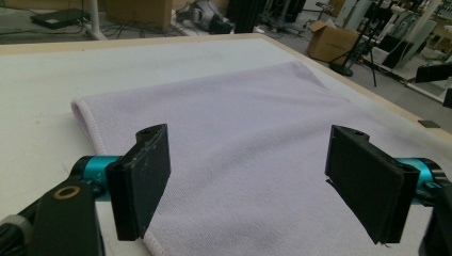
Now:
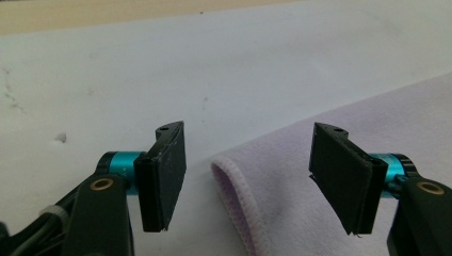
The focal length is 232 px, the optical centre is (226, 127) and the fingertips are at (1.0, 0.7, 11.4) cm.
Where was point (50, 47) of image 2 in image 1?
out of view
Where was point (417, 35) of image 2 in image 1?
[233, 59]
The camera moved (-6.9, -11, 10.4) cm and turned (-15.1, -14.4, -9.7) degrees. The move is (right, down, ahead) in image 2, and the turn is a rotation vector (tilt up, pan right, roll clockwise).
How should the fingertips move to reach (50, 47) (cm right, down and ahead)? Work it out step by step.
In image 1: out of view, so can't triangulate
Estimated depth ≈ 15.6 cm
Right of the camera = (x - centre x) * depth / focal length = (50 - 226) * 15.6 / 232 = -11.8 cm
Down from the camera = (y - centre y) * depth / focal length = (47 - 127) * 15.6 / 232 = -5.4 cm
From the fingertips = (right, down, depth) - fingertips = (-11.8, -5.4, 15.6) - (1.0, 0.7, 11.4) = (-12.8, -6.1, 4.2) cm
Would closing now pinch that exact spot? no
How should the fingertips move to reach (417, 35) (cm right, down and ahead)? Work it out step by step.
In image 1: (233, 59)
Lens distortion: small
Without the rotation = (233, 59) rotated by (15.1, 14.4, 9.7) degrees = (318, -12)
Parallax in x = 318 - 417 = -99 px
Pixels from centre = 318 - 226 = 92 px
Depth = (focal length * move right - pixels from centre * move ahead) / parallax = (232 * (-6.9) - 92 * 10.4) / (-99) = (-1600.8 - 956.8) / (-99) = -2557.6 / (-99) = 25.8 cm
Right of the camera ≈ 21.5 cm
Down from the camera ≈ -10.4 cm
From the fingertips = (right, down, depth) - fingertips = (21.5, -10.4, 25.8) - (1.0, 0.7, 11.4) = (20.5, -11.1, 14.4) cm
Would closing now pinch that exact spot? no
